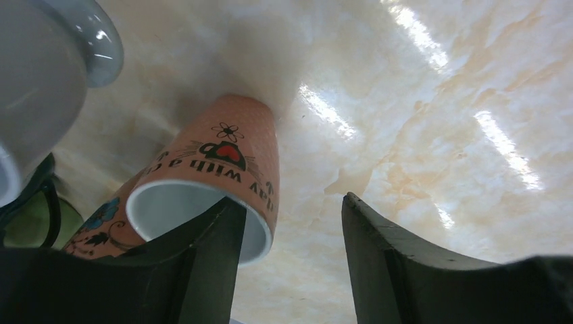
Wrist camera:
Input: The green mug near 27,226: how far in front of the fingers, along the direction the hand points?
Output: 28 millimetres.
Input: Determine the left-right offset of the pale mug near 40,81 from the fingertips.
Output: Left: 107 millimetres.
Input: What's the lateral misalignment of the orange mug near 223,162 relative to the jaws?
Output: Left: 29 millimetres.
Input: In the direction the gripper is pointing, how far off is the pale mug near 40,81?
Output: 24 millimetres.
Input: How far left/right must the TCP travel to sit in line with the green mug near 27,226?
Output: Left: 212 millimetres.
